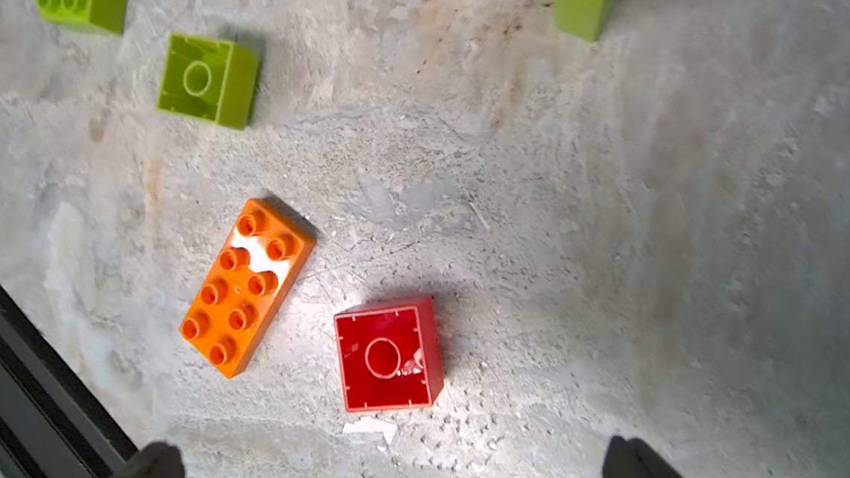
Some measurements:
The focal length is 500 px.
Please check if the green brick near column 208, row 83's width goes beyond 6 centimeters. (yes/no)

no

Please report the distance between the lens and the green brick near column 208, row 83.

Somewhere near 20.2 centimeters.

